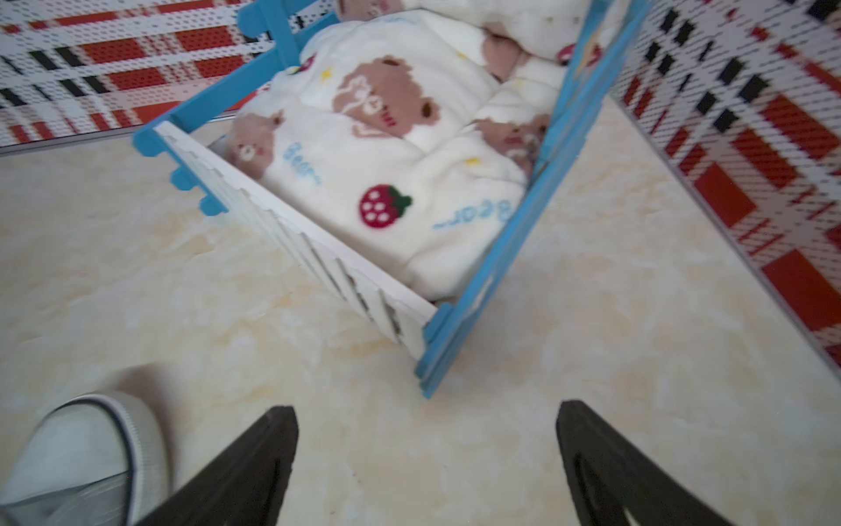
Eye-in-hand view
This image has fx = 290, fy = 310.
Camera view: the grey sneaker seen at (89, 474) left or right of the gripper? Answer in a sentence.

In this image, the grey sneaker seen at (89, 474) sits on the gripper's left.

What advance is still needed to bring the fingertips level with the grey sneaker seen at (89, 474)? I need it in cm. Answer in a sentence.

The along-axis distance from the fingertips to the grey sneaker seen at (89, 474) works out to 4.2 cm.

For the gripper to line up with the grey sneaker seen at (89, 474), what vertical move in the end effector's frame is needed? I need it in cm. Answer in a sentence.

In the gripper frame, the vertical correction needed to align with the grey sneaker seen at (89, 474) is 10.3 cm down.

